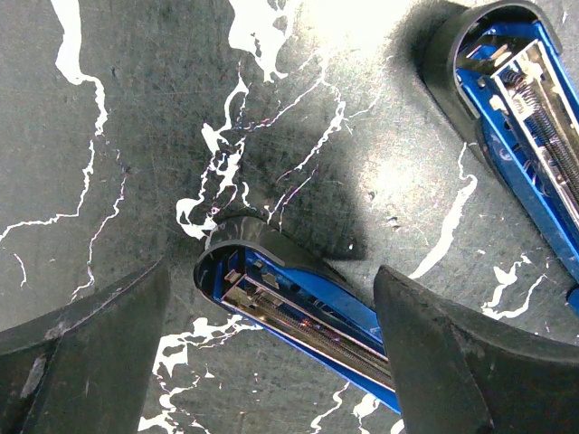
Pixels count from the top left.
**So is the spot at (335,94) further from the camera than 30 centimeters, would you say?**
no

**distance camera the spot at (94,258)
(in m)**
0.148

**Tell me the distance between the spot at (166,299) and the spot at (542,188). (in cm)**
13.3

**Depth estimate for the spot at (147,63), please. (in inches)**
4.6

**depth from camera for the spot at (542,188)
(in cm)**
12.7

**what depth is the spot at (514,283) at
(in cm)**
17.3

